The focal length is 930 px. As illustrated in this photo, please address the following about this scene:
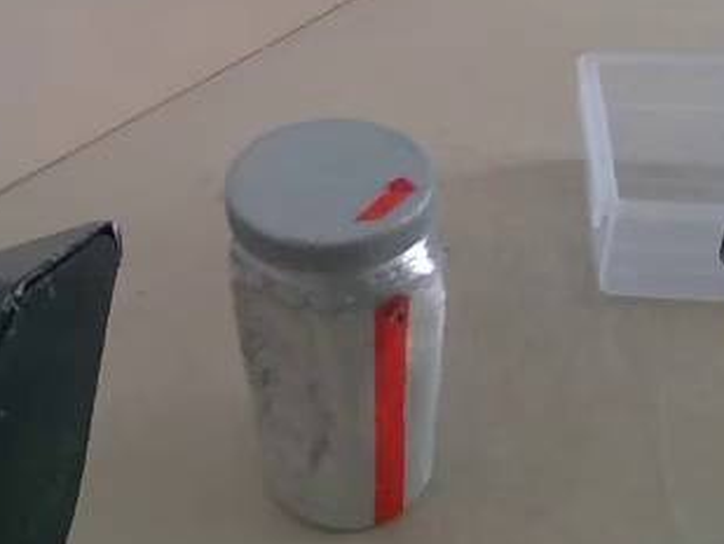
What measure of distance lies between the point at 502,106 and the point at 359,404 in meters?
0.217

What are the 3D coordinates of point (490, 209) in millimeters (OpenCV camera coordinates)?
(49, -24, 355)

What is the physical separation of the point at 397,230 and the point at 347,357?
0.114 feet

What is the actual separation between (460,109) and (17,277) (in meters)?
0.344

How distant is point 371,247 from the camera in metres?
0.199

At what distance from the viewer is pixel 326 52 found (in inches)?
17.68

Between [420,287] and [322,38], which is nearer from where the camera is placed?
[420,287]

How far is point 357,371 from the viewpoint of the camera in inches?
8.66

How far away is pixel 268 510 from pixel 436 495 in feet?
0.158

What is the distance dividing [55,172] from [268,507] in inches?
7.73

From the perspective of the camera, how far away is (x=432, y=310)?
0.224m

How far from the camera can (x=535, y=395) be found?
0.962 feet

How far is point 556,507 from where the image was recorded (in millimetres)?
264

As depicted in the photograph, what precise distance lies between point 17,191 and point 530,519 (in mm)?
249

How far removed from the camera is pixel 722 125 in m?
0.374

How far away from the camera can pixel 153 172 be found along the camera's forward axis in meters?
0.388

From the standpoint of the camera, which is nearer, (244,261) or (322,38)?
(244,261)

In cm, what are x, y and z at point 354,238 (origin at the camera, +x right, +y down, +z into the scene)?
(-0.2, -0.7, 19.7)

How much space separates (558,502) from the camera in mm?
265

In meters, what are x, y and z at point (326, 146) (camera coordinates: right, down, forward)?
(-0.008, -0.030, 0.217)
